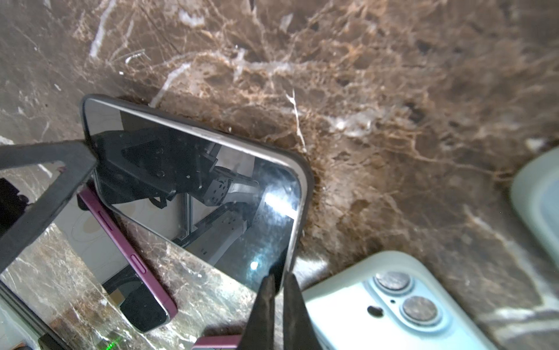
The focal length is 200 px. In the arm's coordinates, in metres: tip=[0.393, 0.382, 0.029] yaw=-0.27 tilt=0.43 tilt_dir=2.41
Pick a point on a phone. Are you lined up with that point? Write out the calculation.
Phone: at (196, 169)
Going straight down, the gripper lands at: (289, 261)
Error right in the image: about -0.047 m
Error up in the image: about 0.048 m
Image right, in the arm's axes = (cos(yaw), sin(yaw)) = (cos(-0.27), sin(-0.27)) = (0.964, -0.267)
Image up, in the arm's axes = (-sin(yaw), cos(yaw)) = (0.267, 0.964)
Move = error right * image right + error up * image up = -0.047 * (0.964, -0.267) + 0.048 * (0.267, 0.964) = (-0.032, 0.059) m
New position = tip + move = (0.393, 0.382) + (-0.032, 0.059) = (0.361, 0.441) m
Distance to move = sqrt((-0.032)^2 + 0.059^2) = 0.067 m
Lined up (within 0.02 m)? 0.067 >= 0.02, so no
